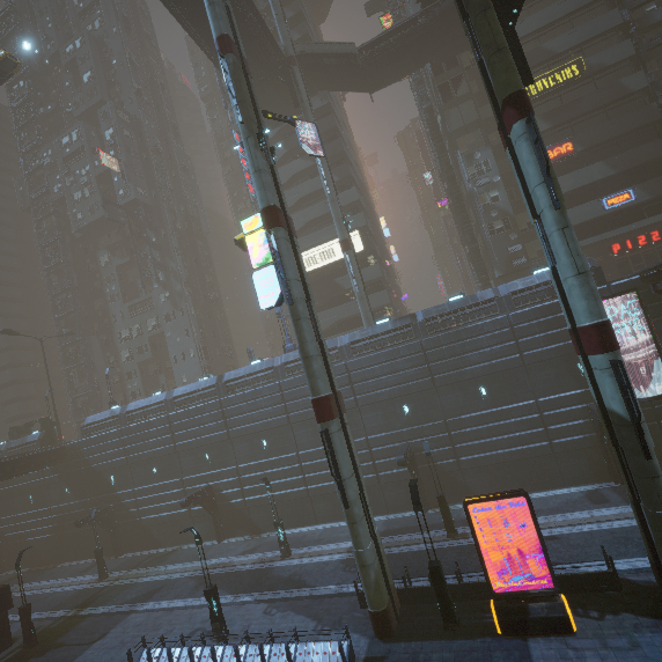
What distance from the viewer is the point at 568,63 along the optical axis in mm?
33676

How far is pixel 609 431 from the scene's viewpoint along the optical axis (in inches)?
538

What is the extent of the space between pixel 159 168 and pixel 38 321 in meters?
39.3

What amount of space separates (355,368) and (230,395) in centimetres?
1180

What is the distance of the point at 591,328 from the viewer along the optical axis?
13128mm

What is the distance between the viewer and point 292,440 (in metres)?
30.2

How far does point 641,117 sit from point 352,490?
38586 millimetres

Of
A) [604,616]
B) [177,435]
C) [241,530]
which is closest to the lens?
[604,616]

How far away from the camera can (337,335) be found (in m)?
41.4

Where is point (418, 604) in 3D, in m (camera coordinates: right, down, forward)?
(3.95, 12.41, 16.35)

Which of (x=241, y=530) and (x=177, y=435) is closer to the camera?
(x=241, y=530)

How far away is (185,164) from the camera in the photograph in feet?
207

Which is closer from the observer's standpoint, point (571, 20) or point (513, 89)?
point (513, 89)

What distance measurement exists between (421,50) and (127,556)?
55268mm

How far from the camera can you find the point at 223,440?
3202cm

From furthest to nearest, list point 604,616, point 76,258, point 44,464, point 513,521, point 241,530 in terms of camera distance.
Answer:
point 76,258 > point 44,464 > point 241,530 > point 513,521 > point 604,616

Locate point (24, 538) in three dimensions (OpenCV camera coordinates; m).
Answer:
(-34.02, 23.16, 39.61)

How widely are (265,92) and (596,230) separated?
34327 millimetres

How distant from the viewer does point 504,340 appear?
2552cm

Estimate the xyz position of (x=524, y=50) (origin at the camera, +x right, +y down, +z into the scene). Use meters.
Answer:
(17.75, -25.63, 35.37)

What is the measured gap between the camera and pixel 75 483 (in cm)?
3757

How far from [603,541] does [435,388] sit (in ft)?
40.8
